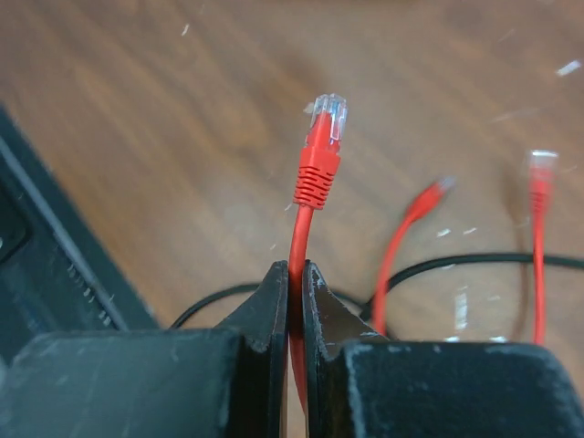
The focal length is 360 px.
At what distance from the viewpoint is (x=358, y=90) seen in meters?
0.304

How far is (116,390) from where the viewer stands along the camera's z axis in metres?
0.031

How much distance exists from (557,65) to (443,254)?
173 millimetres

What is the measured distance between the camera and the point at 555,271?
0.868ft

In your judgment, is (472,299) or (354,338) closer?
(354,338)

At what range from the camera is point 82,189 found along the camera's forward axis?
34.6 centimetres

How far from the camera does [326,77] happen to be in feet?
1.019

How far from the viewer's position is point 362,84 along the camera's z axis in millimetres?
304

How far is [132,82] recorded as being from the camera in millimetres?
347

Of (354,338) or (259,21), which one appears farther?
(259,21)

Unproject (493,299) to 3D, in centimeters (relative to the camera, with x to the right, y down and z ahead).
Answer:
(14.7, 5.7, 27.1)

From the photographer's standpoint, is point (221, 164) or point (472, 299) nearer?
point (472, 299)

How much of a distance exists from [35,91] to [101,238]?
17.8 cm

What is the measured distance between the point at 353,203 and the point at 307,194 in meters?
0.173

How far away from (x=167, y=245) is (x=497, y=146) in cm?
29.0

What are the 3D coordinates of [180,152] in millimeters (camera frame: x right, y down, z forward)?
(-110, -66, 330)

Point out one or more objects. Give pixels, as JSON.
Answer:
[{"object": "red cable", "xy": [301, 229]}]

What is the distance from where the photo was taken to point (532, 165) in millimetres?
274
